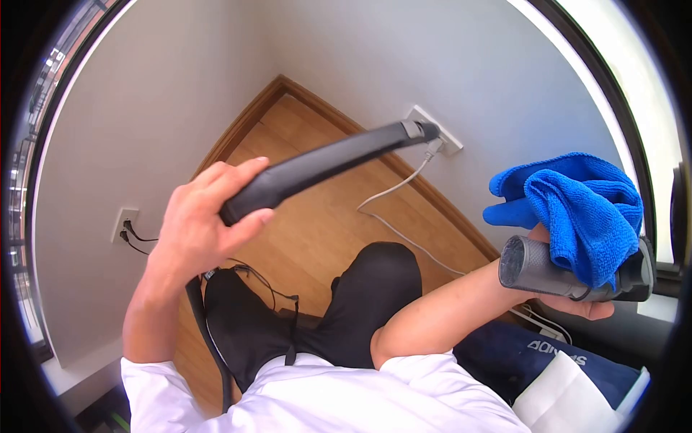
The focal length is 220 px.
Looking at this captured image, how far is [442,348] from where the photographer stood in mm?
233

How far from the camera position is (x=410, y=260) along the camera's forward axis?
1.260 feet

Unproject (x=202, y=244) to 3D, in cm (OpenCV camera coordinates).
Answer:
(-12.9, 2.3, 16.6)

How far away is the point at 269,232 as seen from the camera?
696 mm

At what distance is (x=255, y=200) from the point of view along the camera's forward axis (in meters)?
0.205

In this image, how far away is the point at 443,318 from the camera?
0.222 meters

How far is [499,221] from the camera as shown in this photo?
0.827ft

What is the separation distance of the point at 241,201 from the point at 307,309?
1.944 feet

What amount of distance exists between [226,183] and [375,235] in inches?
23.27

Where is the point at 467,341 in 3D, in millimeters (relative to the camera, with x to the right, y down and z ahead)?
(346, 360, 509)

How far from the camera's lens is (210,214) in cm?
16.8

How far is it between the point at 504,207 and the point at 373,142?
184 mm

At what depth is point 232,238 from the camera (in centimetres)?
19.2

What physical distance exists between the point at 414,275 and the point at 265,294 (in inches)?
20.81

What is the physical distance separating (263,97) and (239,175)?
2.008ft

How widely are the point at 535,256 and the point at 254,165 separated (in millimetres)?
246

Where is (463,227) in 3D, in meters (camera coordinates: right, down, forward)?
(0.378, 0.030, 0.669)

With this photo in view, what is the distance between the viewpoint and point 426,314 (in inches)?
9.32
